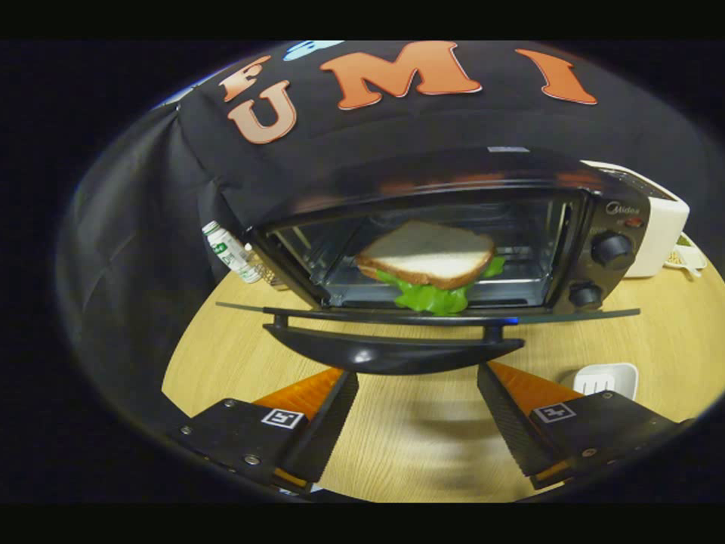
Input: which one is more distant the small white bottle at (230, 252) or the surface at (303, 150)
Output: surface at (303, 150)
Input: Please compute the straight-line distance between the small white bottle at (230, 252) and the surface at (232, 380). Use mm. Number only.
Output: 328
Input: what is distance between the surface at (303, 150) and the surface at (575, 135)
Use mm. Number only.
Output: 803
